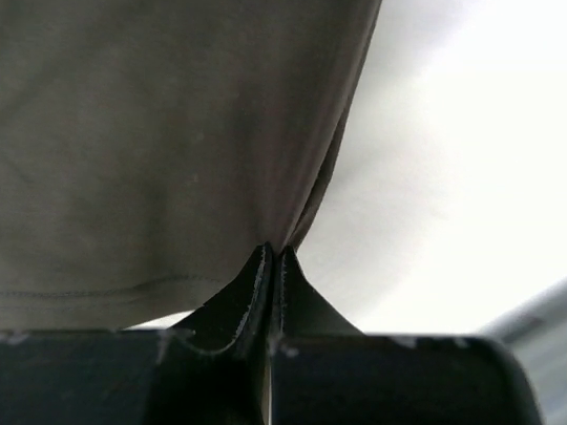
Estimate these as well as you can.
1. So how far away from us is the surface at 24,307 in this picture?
176 mm
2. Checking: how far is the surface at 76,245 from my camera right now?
167 mm
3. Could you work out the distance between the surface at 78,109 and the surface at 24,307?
90 mm
